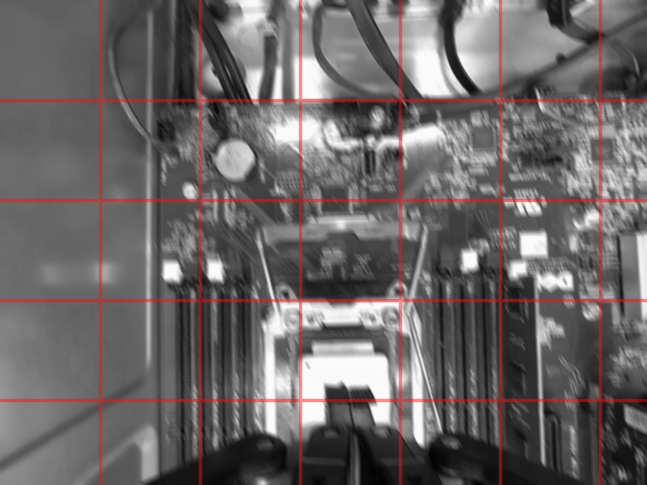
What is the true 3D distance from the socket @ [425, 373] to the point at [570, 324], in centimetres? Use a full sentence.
The distance from the socket @ [425, 373] to the point at [570, 324] is 7.5 cm.
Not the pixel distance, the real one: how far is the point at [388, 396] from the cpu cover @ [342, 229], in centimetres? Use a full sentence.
The Euclidean distance from the point at [388, 396] to the cpu cover @ [342, 229] measures 8.0 cm.
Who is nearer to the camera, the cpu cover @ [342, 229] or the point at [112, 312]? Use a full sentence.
In the comparison between the cpu cover @ [342, 229] and the point at [112, 312], the closer to the camera is the point at [112, 312].
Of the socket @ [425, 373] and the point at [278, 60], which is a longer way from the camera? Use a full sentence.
When the socket @ [425, 373] and the point at [278, 60] are compared by camera distance, the farther is the point at [278, 60].
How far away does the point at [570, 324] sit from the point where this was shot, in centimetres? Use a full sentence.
Along the camera's viewing axis, the point at [570, 324] is 19.2 cm out.
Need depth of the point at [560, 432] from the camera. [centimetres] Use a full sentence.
Relative to the camera, the point at [560, 432] sits at a depth of 18.1 cm.
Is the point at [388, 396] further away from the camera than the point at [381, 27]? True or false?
false
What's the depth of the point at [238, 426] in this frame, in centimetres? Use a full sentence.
The distance between the lens and the point at [238, 426] is 19.3 cm.
